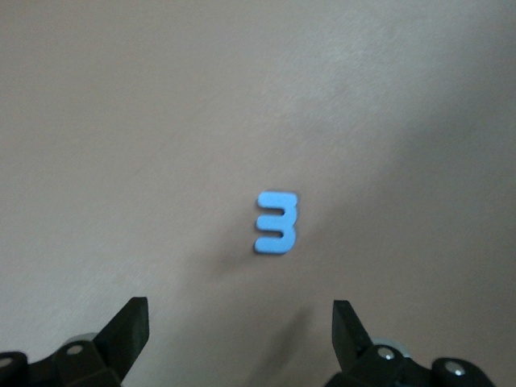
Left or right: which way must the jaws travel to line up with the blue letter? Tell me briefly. Right!
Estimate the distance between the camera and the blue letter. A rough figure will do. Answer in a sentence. Its depth is about 19 cm.
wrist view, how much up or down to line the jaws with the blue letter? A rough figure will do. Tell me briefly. Just 6 cm up.
